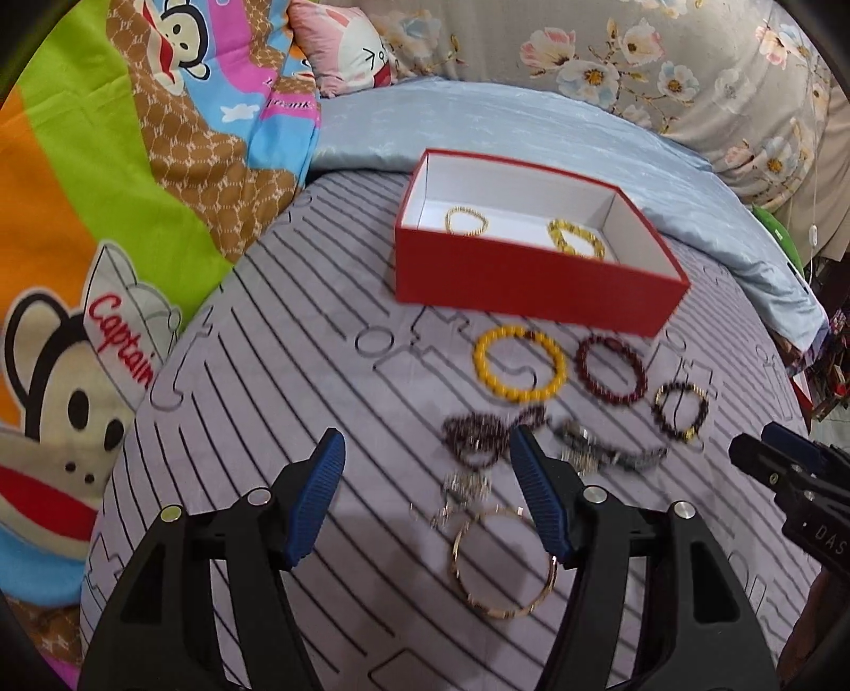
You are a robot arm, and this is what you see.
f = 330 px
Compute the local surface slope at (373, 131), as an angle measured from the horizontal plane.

about 1 degree

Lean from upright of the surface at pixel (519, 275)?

about 1 degree

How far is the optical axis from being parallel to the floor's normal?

about 38 degrees

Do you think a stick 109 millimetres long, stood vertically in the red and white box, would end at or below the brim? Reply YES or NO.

NO

